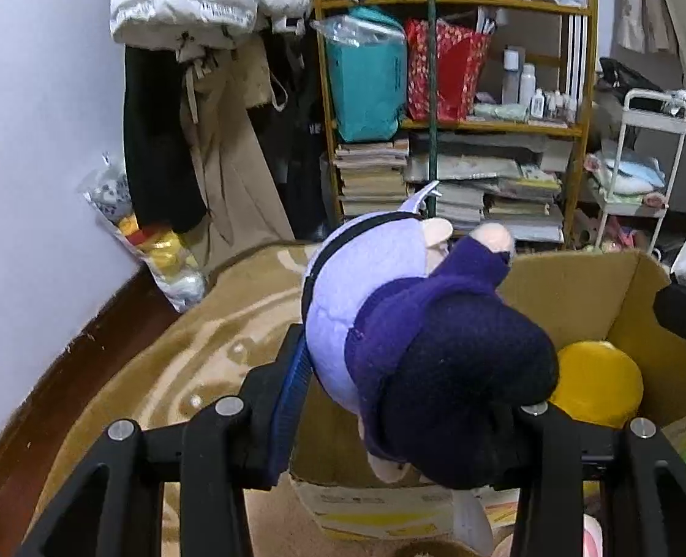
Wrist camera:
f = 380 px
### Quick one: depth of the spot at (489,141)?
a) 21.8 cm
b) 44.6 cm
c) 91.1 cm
c) 91.1 cm

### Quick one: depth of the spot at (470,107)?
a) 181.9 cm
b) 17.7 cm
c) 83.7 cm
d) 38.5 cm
c) 83.7 cm

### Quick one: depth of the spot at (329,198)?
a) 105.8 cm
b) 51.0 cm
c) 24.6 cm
a) 105.8 cm

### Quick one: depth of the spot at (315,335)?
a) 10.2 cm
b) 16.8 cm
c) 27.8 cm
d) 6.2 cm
a) 10.2 cm

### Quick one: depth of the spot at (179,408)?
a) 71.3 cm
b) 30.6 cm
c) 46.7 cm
b) 30.6 cm

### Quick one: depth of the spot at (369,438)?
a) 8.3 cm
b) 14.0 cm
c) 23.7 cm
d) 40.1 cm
a) 8.3 cm

